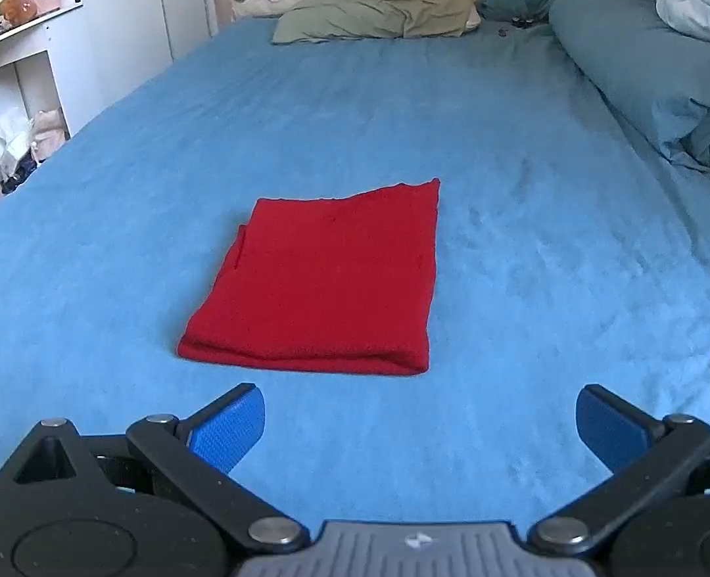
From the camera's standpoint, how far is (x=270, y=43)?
1.474m

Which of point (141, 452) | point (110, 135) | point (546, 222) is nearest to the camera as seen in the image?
point (141, 452)

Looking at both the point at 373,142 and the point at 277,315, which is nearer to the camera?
the point at 277,315

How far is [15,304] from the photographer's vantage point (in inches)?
21.31

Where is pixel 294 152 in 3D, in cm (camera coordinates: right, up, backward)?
(-10.2, 22.2, -78.3)

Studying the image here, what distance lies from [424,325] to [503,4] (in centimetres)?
144.3

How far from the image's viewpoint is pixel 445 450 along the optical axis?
35.0 centimetres

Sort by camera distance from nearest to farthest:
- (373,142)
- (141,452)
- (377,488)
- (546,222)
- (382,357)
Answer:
(141,452) → (377,488) → (382,357) → (546,222) → (373,142)

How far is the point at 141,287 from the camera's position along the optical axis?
1.780ft

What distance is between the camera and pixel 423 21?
51.80 inches

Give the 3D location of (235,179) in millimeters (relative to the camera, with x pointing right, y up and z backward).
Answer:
(-188, 167, -732)

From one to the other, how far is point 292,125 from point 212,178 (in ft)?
0.705

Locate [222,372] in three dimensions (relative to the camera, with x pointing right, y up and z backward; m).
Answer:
(-0.121, -0.076, -0.430)

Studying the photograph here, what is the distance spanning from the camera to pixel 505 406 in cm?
37.4

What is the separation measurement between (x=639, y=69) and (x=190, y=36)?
164.2cm

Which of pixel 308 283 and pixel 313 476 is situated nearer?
pixel 313 476

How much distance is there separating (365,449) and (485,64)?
3.533 ft

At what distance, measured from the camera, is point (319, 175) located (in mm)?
706

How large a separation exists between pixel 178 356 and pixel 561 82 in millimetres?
979

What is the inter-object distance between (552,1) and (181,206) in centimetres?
134.8

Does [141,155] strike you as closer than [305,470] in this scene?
No

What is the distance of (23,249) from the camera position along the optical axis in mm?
640

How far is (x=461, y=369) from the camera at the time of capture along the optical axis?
410 millimetres
